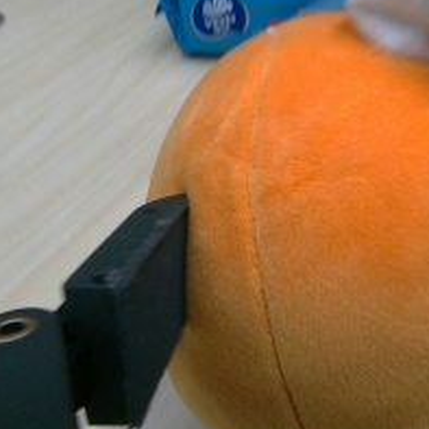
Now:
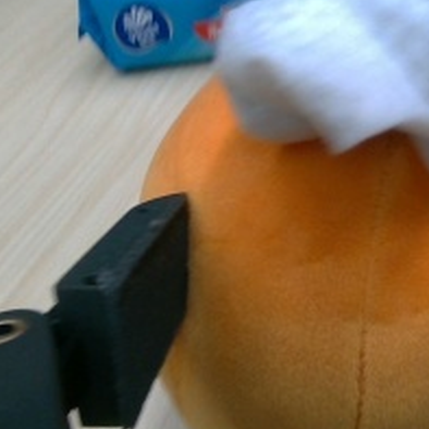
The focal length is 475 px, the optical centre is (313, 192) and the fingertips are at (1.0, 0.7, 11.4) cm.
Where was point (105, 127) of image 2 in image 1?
[168, 103]
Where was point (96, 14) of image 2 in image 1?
out of view
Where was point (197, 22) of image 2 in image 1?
[273, 20]
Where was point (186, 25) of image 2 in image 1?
[262, 20]
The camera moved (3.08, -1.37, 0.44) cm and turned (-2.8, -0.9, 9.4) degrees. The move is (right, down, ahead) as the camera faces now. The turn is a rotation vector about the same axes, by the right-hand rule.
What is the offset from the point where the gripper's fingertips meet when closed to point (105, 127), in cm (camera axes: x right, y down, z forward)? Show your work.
Match in image 1: (168, 103)
Lens distortion: small
Without the rotation = (168, 103) rotated by (2.8, 0.9, -9.4) degrees = (160, 104)
Parallax in x = 160 − 105 = 55 px
Pixels from centre = 160 − 313 = -153 px
Depth = (focal length × move right − pixels from centre × move ahead) ÷ parallax = (475 × 3.08 − (-153) × 0.44) ÷ 55 = (1463 − (-67.32)) ÷ 55 = 1530.32 ÷ 55 = 27.8 cm
Right of the camera = (x − centre x) × depth ÷ focal length = (105 − 313) × 27.8 ÷ 475 = -12.2 cm
Down from the camera = (y − centre y) × depth ÷ focal length = (127 − 192) × 27.8 ÷ 475 = -3.8 cm
From the fingertips = (right, down, depth) − fingertips = (-12.2, -3.8, 27.8) − (1.0, 0.7, 11.4) = (-13.2, -4.5, 16.4) cm
Is that point where the fingertips would close? no
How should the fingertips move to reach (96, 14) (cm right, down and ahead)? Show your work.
Match in image 1: out of view, so can't triangulate
Estimated depth ≈ 27.4 cm
Right of the camera ≈ -12.6 cm
Down from the camera ≈ -10.4 cm
From the fingertips = (right, down, depth) − fingertips = (-12.6, -10.4, 27.4) − (1.0, 0.7, 11.4) = (-13.6, -11.1, 16.0) cm
Is that point where the fingertips would close? no
